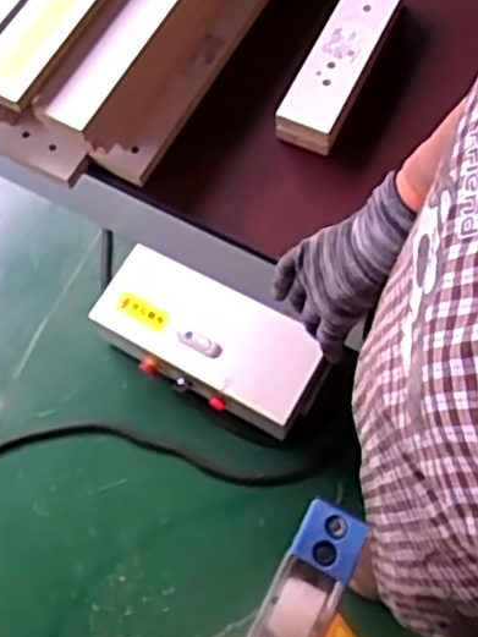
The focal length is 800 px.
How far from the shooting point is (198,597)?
1.412m

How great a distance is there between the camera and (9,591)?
1.358m

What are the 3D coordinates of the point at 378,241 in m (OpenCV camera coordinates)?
(0.109, -0.061, 0.624)

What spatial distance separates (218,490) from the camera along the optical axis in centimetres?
141.5

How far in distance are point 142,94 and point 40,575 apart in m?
0.948

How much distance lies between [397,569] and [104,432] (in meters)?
0.919

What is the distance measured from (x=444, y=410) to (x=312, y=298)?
13.36 inches

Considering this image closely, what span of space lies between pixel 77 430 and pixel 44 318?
25.4cm

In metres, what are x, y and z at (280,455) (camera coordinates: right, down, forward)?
(0.072, 0.238, 1.426)

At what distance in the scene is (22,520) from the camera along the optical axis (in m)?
1.405

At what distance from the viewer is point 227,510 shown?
1401 millimetres

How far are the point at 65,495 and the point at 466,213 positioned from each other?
1214 mm

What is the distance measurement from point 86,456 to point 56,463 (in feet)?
0.175

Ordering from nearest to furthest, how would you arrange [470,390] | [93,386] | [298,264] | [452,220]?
[470,390]
[452,220]
[298,264]
[93,386]

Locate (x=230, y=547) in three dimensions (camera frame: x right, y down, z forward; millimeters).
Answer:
(-15, 397, 1436)

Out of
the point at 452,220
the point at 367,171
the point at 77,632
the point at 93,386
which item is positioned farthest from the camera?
the point at 93,386

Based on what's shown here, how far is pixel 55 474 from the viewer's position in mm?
1455

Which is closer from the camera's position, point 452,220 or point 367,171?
point 452,220

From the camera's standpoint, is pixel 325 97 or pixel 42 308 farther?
pixel 42 308

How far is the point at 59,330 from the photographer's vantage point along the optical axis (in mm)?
1597

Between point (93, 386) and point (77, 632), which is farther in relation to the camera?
point (93, 386)

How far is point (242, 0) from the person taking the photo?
2.614ft

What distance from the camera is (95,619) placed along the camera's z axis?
1.397 metres
